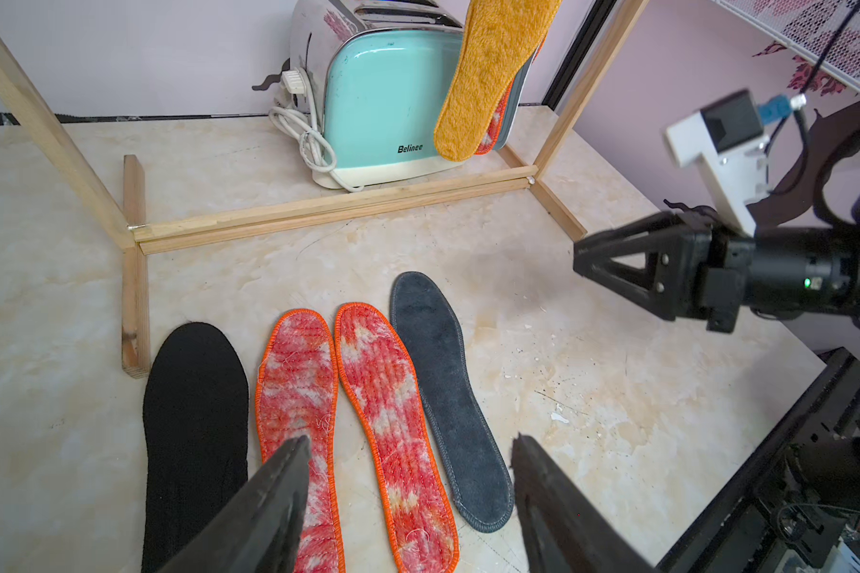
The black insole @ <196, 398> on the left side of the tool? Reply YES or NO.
YES
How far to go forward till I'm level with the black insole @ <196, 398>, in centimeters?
14.0 cm
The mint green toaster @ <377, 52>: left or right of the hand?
left
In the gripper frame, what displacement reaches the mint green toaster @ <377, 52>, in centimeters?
3.0 cm left, 13.4 cm up, 36.2 cm forward
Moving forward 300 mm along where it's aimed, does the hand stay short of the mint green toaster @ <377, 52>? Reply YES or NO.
YES
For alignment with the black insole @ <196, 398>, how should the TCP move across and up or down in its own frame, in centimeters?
18.2 cm left, 12.8 cm down
